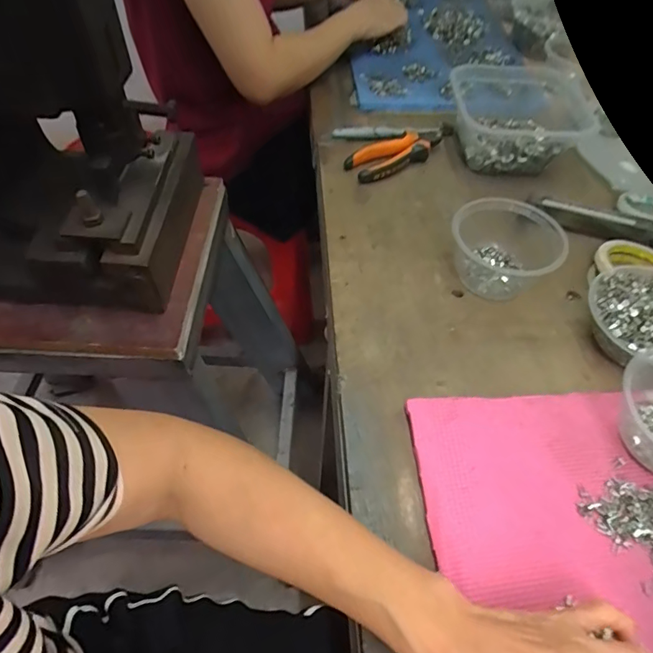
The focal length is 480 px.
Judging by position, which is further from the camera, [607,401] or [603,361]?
[603,361]

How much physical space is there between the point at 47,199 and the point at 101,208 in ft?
0.50

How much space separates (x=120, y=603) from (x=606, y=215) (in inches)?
26.59

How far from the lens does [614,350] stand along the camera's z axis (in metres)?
0.45

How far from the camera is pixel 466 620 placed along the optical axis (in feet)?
0.92

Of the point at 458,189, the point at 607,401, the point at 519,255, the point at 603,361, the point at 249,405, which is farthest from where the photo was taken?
the point at 249,405

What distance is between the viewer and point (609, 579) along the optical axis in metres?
0.34

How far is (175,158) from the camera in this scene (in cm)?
57.6

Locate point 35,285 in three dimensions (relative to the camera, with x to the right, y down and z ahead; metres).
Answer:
(-0.309, -0.044, 0.507)

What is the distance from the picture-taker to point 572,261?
54.9cm

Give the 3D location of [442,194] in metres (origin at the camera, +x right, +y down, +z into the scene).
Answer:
(0.148, -0.168, 0.610)

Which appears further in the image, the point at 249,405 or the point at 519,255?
the point at 249,405

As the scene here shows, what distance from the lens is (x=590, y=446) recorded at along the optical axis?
1.324ft

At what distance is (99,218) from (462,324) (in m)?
0.38

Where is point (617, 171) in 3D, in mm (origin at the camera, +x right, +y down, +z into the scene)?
(386, -205, 632)

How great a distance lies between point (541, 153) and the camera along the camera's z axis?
0.62 metres

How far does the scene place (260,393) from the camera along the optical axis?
119.6 centimetres

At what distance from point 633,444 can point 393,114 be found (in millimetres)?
555

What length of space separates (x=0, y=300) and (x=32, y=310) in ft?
0.11

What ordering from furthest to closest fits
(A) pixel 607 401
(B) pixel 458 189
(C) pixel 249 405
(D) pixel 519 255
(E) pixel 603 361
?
(C) pixel 249 405 → (B) pixel 458 189 → (D) pixel 519 255 → (E) pixel 603 361 → (A) pixel 607 401

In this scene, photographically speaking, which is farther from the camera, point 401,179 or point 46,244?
point 401,179

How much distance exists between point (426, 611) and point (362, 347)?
242 mm

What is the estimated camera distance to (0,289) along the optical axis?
0.51m
